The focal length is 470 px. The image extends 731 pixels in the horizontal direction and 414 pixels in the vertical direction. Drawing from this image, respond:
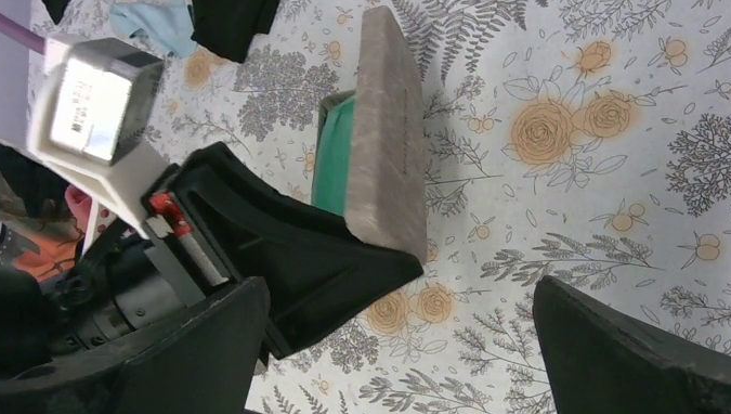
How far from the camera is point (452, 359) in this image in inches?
12.93

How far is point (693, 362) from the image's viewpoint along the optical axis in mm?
74

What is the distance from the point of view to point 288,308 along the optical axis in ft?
0.751

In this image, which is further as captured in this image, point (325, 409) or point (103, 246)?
point (325, 409)

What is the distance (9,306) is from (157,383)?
14.4 cm

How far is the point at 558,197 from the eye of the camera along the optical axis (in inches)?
11.67

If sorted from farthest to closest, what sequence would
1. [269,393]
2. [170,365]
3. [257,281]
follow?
[269,393]
[257,281]
[170,365]

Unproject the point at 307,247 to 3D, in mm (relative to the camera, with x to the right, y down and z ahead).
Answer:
(-27, 19, 220)

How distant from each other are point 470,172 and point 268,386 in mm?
264

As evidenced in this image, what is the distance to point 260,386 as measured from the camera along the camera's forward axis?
1.406 ft

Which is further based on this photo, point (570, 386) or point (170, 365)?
point (570, 386)

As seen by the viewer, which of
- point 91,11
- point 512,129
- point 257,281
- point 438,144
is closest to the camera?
point 257,281

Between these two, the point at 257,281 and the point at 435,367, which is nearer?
the point at 257,281

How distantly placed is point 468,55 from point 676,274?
20.0 cm

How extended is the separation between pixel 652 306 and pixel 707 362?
0.220 meters

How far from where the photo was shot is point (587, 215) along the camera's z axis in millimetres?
286

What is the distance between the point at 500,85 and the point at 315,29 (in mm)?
183

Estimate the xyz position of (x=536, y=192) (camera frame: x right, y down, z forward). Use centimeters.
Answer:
(11.4, -1.0, 30.4)

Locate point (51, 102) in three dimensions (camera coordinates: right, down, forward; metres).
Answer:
(-0.116, -0.039, 0.184)

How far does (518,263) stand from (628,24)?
0.165 m

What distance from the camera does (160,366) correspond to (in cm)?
8.8

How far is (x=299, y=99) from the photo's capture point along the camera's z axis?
0.426 metres

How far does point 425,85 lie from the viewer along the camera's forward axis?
14.05 inches
